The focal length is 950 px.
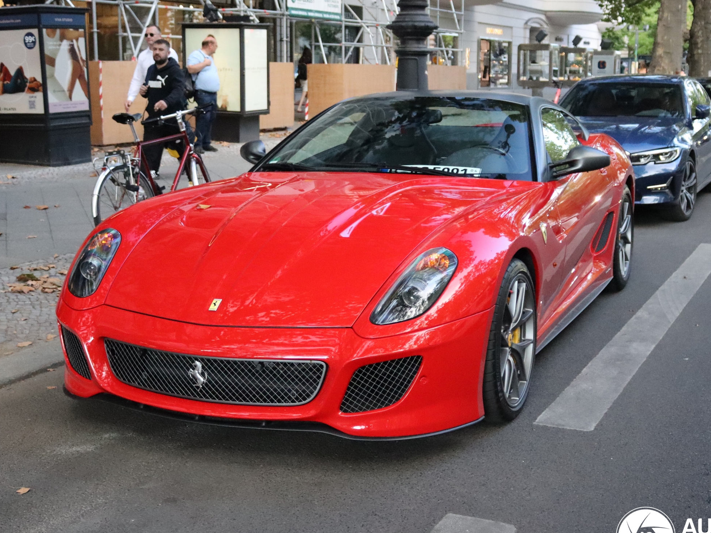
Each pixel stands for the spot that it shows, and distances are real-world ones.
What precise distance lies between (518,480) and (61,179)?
950 centimetres

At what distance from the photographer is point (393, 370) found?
11.6 feet

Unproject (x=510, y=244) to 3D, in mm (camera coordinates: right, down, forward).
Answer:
(665, -95, 4050)

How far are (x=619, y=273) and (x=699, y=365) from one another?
1.61 metres

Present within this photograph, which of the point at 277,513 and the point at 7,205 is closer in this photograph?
the point at 277,513

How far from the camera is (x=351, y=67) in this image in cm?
2189

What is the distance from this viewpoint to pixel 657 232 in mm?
9125

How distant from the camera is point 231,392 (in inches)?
140

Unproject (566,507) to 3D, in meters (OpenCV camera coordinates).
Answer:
(0.76, 0.87, 3.40)

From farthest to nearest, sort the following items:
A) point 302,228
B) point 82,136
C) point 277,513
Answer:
point 82,136 > point 302,228 > point 277,513

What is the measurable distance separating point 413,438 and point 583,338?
225 cm

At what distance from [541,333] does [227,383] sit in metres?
1.76

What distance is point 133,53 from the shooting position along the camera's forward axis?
1775 cm

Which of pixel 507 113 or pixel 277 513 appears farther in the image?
pixel 507 113

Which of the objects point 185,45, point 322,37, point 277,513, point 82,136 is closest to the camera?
point 277,513

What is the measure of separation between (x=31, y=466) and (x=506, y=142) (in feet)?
9.37

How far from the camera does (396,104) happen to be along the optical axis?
17.9 ft

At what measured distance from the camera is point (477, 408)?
12.6 ft

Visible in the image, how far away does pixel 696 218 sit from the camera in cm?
997

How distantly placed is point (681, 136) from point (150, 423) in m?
7.18

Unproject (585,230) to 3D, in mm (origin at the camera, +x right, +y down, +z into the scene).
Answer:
(1314, -206, 5397)

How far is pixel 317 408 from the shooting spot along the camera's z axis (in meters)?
3.49

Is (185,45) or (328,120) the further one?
(185,45)
